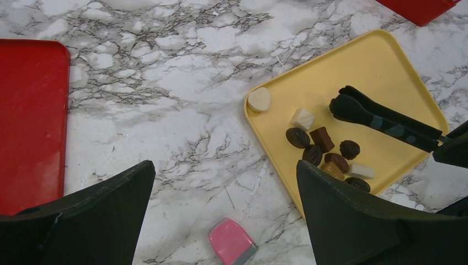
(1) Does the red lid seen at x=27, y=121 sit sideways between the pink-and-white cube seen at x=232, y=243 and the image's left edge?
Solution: yes
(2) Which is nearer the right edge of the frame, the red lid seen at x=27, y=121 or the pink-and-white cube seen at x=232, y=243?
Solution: the pink-and-white cube
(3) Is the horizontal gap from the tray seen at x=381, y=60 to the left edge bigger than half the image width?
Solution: yes
